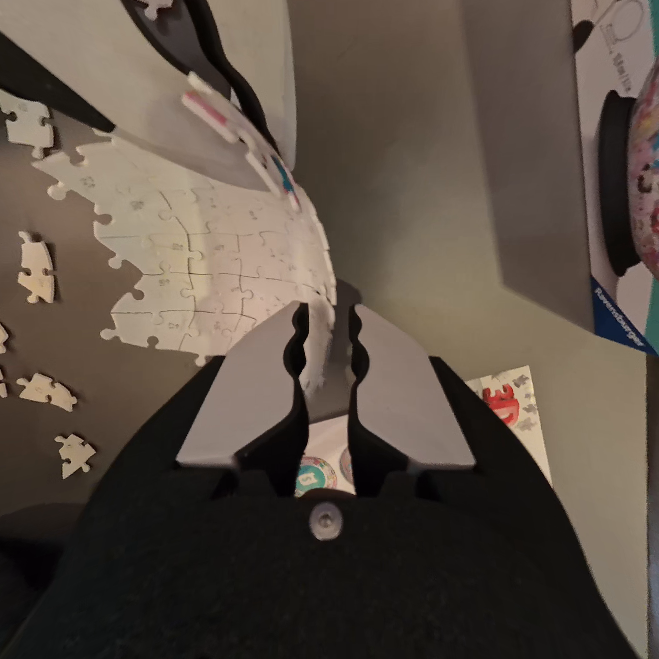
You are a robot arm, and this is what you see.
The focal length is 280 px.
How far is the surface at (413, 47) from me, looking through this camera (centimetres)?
I'd estimate 13.9 centimetres.
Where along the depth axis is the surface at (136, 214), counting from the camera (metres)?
Estimated at 0.142 metres.
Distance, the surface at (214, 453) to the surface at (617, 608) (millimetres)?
Best guess: 361 millimetres.
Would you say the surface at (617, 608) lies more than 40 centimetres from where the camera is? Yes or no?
no
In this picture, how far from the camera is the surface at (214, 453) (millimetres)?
Roughly 64 millimetres from the viewpoint.
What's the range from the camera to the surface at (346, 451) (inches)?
Roughly 8.1 inches from the viewpoint.
